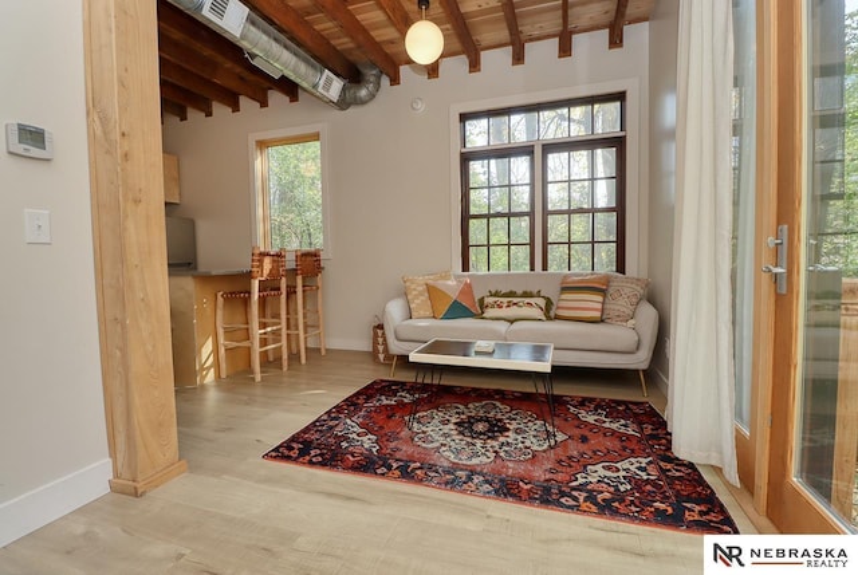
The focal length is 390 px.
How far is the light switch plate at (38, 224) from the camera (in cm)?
144.9
